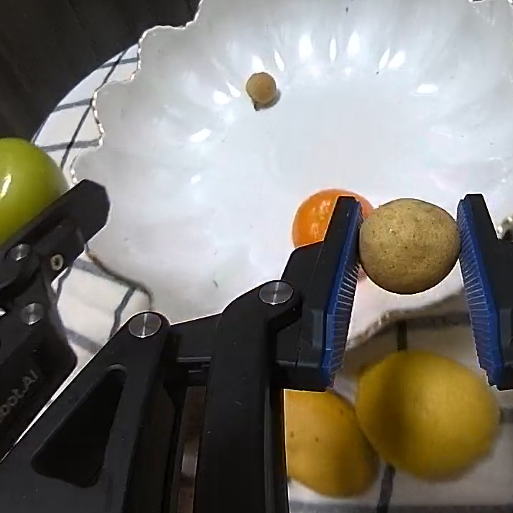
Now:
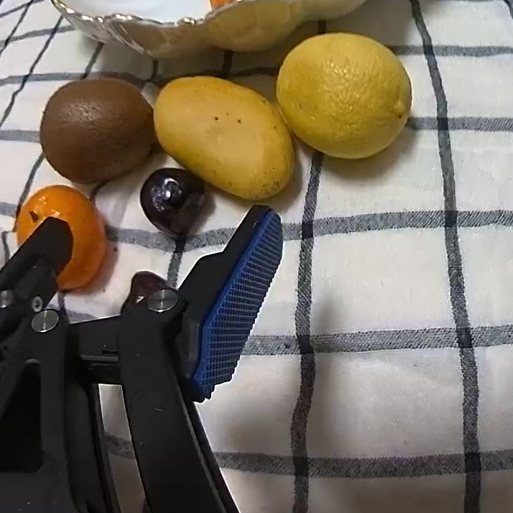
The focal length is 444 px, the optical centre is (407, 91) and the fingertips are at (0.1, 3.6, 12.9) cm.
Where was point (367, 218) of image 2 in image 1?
[441, 508]
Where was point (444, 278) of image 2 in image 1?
out of view
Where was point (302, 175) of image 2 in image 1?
[378, 469]
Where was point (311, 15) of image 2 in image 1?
[394, 320]
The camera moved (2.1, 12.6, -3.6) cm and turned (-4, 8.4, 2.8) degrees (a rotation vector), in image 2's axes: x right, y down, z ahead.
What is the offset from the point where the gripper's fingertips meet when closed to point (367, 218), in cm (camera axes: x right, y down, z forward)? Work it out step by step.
Match in image 1: (441, 508)
Lens distortion: too large to triangulate
Estimated depth ~ 18.6 cm
Right of the camera ~ -1.7 cm
Down from the camera ~ 5.5 cm
From the fingertips = (right, down, depth) - fingertips = (-1.7, 5.5, 18.6) - (0.1, 3.6, 12.9) = (-1.8, 1.9, 5.7) cm
Would the fingertips close on that exact spot? no
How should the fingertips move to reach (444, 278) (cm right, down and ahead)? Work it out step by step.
Match in image 1: out of view, so can't triangulate
Estimated depth ~ 16.8 cm
Right of the camera ~ 1.5 cm
Down from the camera ~ 7.6 cm
From the fingertips = (right, down, depth) - fingertips = (1.5, 7.6, 16.8) - (0.1, 3.6, 12.9) = (1.4, 4.0, 3.9) cm
Would the fingertips close on that exact spot? no
